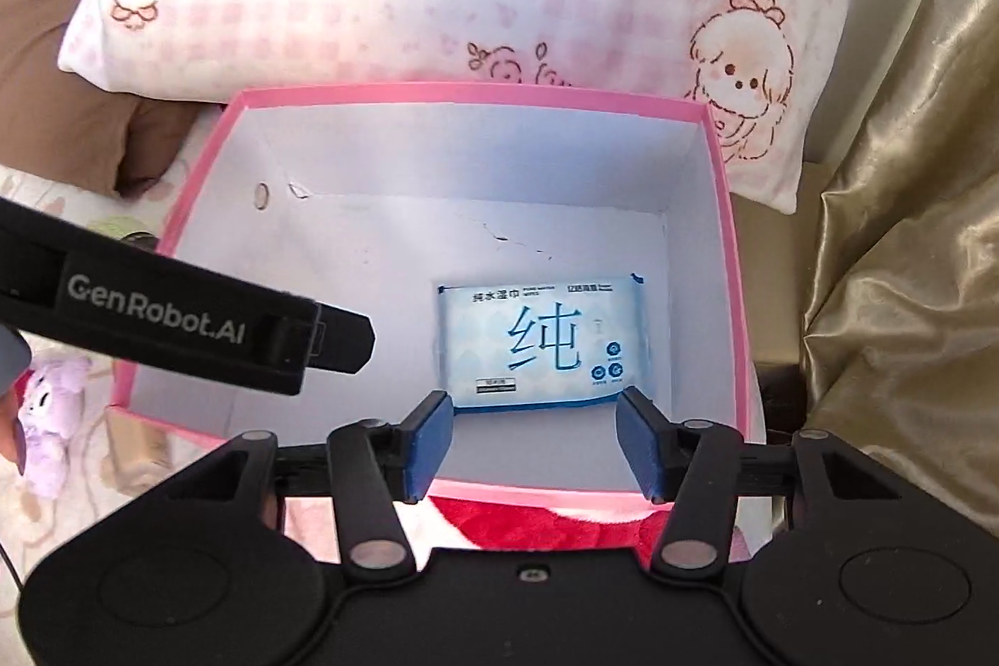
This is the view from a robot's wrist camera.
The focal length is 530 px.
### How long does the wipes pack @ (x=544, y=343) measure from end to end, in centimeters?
~11.7 centimeters.

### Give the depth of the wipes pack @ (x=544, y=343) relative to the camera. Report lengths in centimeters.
~29.4 centimeters.

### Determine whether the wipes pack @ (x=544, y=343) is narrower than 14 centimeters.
Yes.

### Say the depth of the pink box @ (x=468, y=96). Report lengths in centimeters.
~27.2 centimeters.

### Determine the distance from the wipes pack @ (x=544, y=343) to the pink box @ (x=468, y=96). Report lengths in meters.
~0.143 meters.

